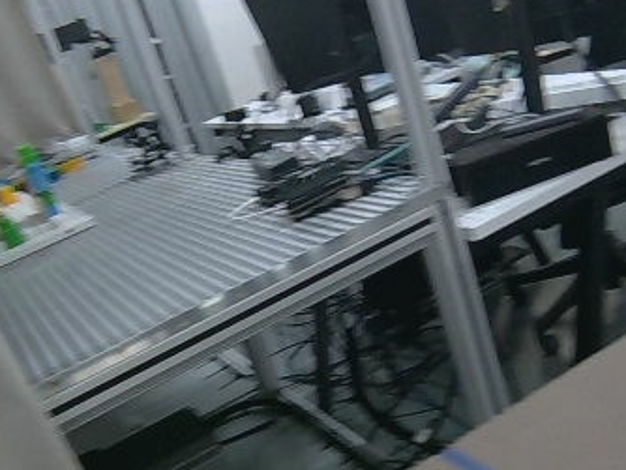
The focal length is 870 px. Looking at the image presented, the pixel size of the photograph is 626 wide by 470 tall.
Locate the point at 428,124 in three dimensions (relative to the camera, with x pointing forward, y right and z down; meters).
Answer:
(1.012, 0.133, -0.127)

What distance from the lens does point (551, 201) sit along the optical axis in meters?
1.19

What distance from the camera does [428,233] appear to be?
1.04 metres

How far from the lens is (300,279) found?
98.7 cm

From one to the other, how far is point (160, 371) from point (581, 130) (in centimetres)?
69.0

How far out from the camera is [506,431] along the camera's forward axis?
549 mm

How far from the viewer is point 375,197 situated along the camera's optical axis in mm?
1119

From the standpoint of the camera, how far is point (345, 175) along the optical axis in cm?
118.3

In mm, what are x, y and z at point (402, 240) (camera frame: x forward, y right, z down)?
(1034, 106, 7)

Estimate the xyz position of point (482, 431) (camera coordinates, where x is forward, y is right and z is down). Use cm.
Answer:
(55.9, 11.1, 12.9)

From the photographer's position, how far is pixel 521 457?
1.696ft

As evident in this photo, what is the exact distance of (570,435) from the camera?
52.1cm

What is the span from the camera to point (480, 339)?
3.570 feet
